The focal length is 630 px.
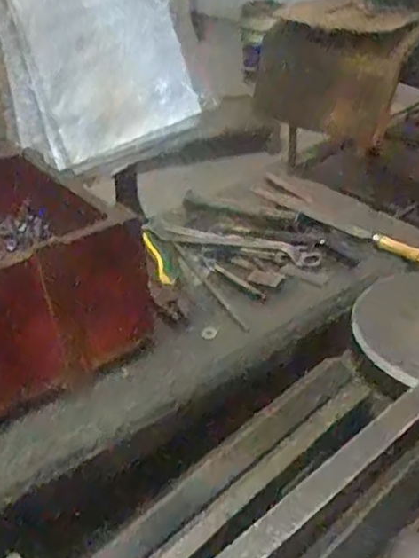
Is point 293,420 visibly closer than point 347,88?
Yes

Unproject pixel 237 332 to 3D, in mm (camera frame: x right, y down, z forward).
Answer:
(32, 62, 726)

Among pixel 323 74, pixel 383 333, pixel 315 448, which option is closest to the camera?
pixel 315 448

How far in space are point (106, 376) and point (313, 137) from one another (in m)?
0.557

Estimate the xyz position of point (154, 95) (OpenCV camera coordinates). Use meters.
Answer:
(-0.076, -0.258, 0.893)

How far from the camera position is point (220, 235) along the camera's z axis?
87.7 centimetres

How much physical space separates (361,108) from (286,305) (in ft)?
1.079

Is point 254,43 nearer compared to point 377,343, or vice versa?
point 377,343

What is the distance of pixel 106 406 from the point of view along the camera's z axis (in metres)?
0.637

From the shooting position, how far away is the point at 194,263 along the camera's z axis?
0.837 metres

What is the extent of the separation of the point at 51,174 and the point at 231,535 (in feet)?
2.210

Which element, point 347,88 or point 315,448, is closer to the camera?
point 315,448

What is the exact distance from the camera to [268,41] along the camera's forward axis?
33.65 inches

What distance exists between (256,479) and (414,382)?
177 mm

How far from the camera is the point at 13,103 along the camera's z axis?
940mm

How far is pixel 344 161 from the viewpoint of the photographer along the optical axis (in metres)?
1.022

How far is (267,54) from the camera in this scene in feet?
2.880

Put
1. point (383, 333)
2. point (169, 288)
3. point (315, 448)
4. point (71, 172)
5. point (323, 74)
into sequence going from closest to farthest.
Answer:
point (315, 448), point (383, 333), point (169, 288), point (323, 74), point (71, 172)

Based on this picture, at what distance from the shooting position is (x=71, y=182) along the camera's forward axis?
3.307ft

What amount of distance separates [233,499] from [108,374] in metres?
0.196

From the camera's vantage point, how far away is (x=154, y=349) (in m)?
0.686

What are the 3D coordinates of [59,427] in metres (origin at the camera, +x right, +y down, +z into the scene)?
(-0.146, 0.145, 0.615)

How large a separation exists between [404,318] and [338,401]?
0.118 m
